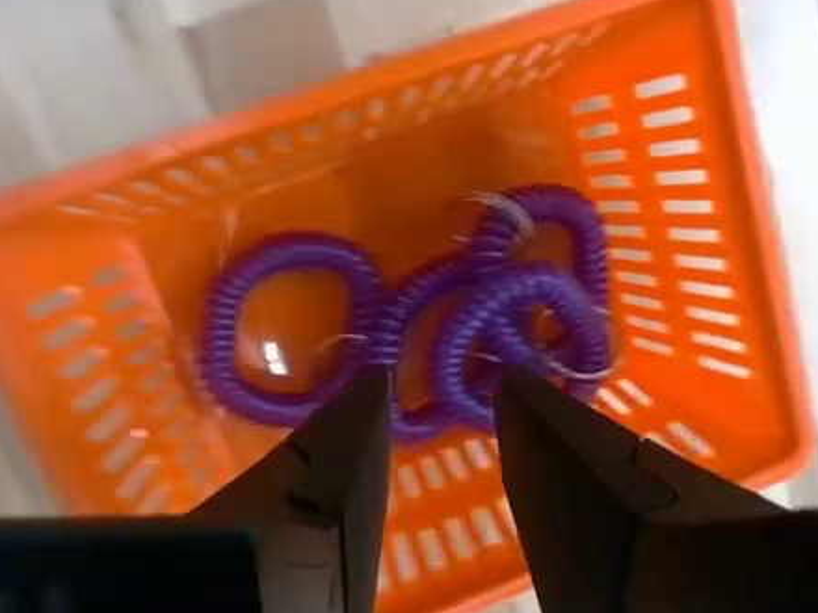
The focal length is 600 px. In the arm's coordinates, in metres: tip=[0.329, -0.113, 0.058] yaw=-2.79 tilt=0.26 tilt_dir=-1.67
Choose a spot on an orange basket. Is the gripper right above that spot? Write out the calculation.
Orange basket: at (681, 190)
Where the gripper would land: (413, 331)
Gap right in the image: about 0.060 m
Gap up in the image: about 0.036 m
Image right, in the arm's axes = (cos(yaw), sin(yaw)) = (cos(-2.79), sin(-2.79)) = (-0.939, -0.344)
Image up, in the arm's axes = (-sin(yaw), cos(yaw)) = (0.344, -0.939)
Move = gap right * image right + gap up * image up = 0.060 * (-0.939, -0.344) + 0.036 * (0.344, -0.939) = (-0.044, -0.054) m
New position = tip + move = (0.329, -0.113) + (-0.044, -0.054) = (0.285, -0.167) m
Length of the move = sqrt((-0.044)^2 + (-0.054)^2) = 0.070 m
Lined up (within 0.02 m)? 0.070 >= 0.02, so no
